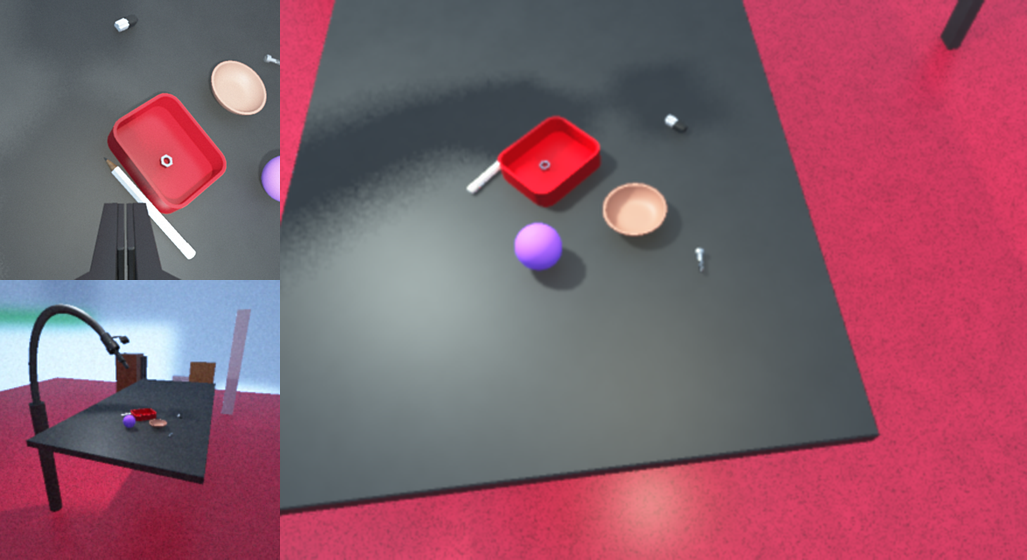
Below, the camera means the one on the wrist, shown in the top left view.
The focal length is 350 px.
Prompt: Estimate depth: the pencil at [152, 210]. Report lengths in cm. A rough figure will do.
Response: 38 cm

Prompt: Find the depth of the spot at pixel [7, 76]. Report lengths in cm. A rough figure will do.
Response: 39 cm

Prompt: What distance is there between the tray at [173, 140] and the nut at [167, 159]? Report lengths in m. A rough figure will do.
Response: 0.03 m

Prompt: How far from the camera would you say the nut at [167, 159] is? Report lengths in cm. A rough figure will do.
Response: 41 cm

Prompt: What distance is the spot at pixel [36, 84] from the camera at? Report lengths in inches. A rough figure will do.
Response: 16 in

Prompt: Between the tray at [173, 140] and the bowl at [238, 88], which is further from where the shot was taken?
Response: the bowl

